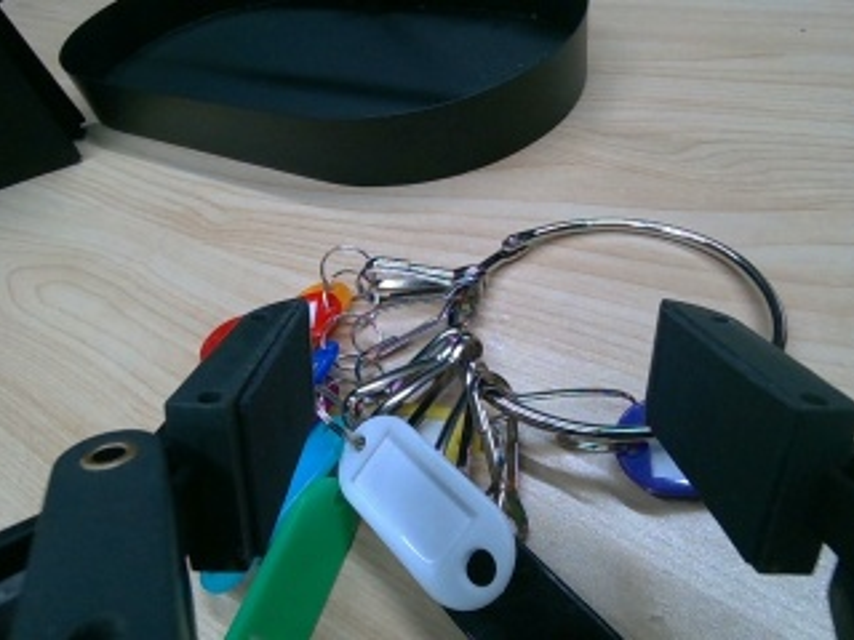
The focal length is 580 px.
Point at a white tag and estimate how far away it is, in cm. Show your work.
Pixel: (436, 521)
Opposite edges: (360, 448), (504, 591)
Span in the image = sqrt((504 - 360)^2 + (591 - 448)^2) = 203 px
Real span ≈ 4.3 cm
Depth = focal length * real span / span in the image = 580 * 4.3 / 203 = 12.3 cm
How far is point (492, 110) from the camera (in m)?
0.207
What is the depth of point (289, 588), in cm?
11.8
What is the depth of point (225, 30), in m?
0.368
